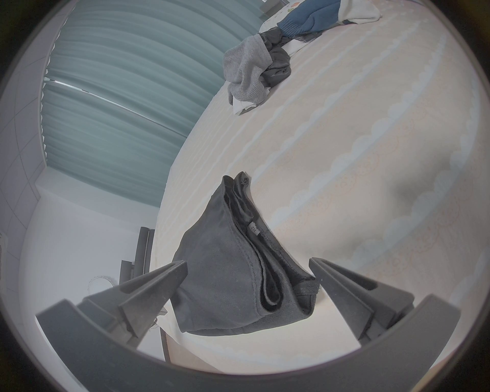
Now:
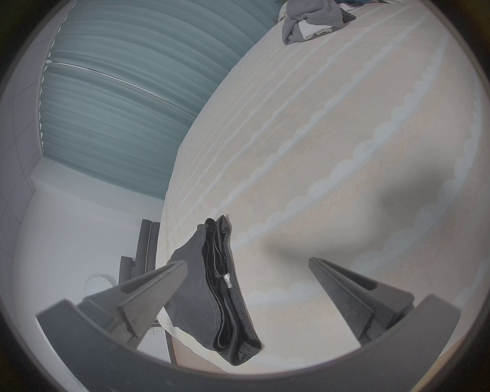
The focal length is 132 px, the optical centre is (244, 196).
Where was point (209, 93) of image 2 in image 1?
[196, 115]
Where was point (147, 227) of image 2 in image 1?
[145, 233]
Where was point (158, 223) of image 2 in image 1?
[154, 230]
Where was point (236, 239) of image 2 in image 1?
hidden
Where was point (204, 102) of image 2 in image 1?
[192, 123]
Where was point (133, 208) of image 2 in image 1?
[132, 215]
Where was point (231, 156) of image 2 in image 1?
[182, 221]
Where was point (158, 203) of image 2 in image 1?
[155, 211]
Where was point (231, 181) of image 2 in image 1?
[180, 240]
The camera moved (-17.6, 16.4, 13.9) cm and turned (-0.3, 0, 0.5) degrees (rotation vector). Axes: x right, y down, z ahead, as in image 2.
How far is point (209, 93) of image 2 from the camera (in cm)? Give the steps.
Match in image 1: (196, 115)
Lens distortion: too large to triangulate
Depth ≈ 112.5 cm
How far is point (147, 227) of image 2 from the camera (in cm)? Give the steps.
Match in image 1: (145, 233)
Lens distortion: too large to triangulate
Depth ≈ 180.0 cm
